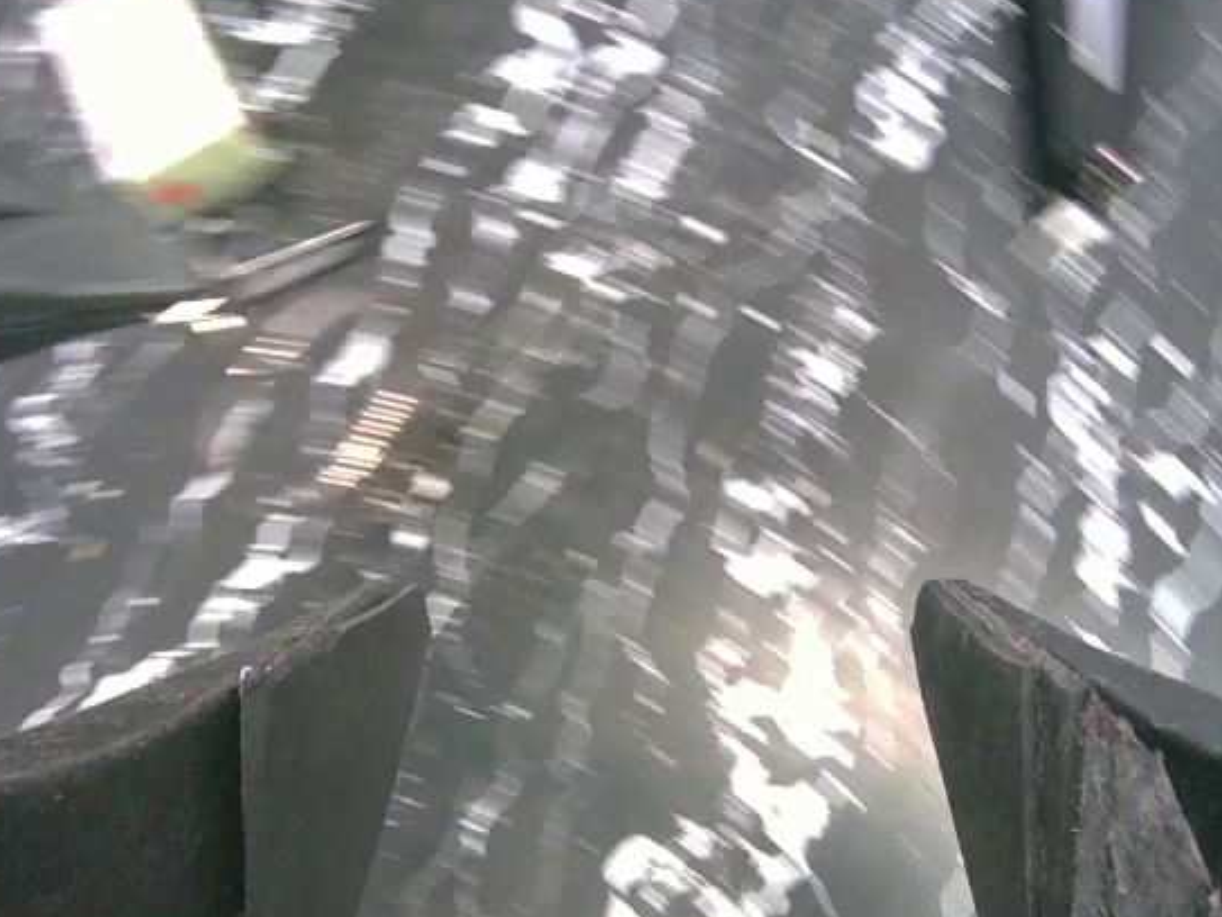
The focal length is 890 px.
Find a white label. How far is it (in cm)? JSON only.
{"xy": [126, 43], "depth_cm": 39.2}
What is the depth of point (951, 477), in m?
0.322
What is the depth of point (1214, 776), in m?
0.068
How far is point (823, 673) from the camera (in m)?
0.306
